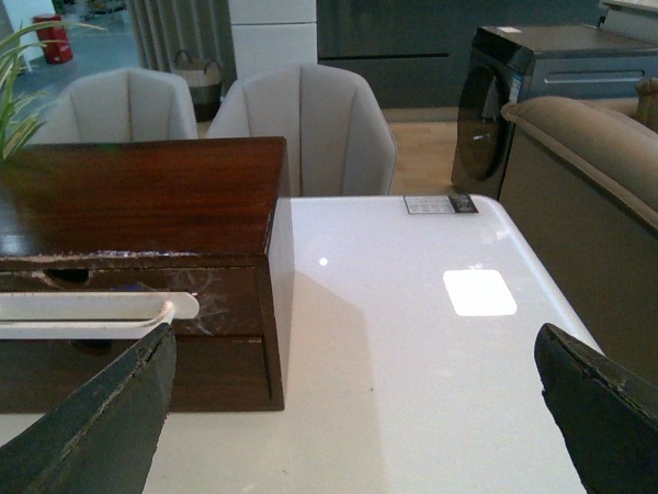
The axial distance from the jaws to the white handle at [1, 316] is 0.213 m.
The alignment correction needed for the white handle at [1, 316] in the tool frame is 0.281 m left and 0.175 m down.
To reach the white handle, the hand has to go left.
